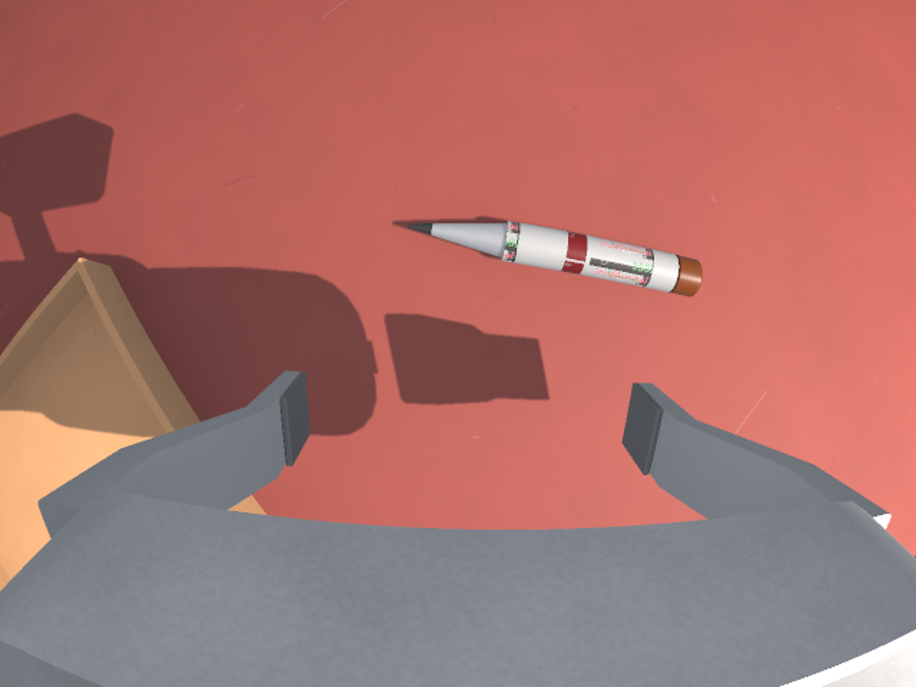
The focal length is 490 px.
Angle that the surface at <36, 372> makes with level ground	0°
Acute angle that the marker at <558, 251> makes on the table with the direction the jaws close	7°
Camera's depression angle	88°
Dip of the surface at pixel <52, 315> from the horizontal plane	90°
